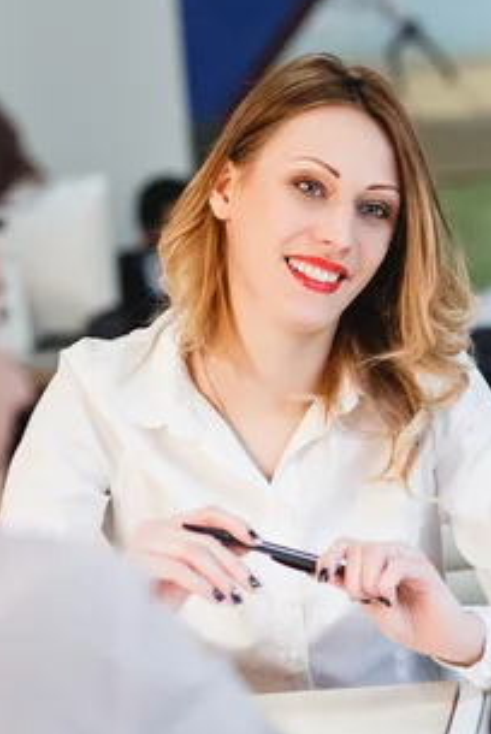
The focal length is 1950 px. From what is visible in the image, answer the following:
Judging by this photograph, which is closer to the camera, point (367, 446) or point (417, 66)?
point (367, 446)

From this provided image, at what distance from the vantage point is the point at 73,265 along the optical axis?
628cm

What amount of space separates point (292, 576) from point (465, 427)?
10.9 inches

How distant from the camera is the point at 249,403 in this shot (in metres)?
2.31

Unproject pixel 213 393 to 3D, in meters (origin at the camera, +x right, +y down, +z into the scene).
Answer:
(-0.04, 0.03, 2.32)

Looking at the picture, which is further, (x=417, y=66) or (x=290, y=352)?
(x=417, y=66)

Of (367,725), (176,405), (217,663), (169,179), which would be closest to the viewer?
(217,663)

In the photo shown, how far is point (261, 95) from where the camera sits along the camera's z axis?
90.7 inches

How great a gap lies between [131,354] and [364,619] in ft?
1.40

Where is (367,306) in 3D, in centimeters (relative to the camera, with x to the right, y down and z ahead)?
(14, -7, 232)

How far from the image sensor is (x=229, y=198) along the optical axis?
7.54 ft

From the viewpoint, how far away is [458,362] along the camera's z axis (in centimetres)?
228

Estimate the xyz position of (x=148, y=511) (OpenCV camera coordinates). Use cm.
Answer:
(-11, 17, 230)

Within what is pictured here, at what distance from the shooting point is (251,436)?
230cm

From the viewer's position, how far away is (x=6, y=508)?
89.6 inches

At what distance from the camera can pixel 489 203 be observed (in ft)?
21.8

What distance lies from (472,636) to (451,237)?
1.76ft

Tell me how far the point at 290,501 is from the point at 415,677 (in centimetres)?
26

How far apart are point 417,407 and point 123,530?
377mm

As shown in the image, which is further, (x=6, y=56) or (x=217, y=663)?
(x=6, y=56)

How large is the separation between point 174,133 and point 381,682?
4808 millimetres

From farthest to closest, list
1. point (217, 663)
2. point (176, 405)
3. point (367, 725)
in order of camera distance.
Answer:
point (176, 405), point (367, 725), point (217, 663)

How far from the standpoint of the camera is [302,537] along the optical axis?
226cm
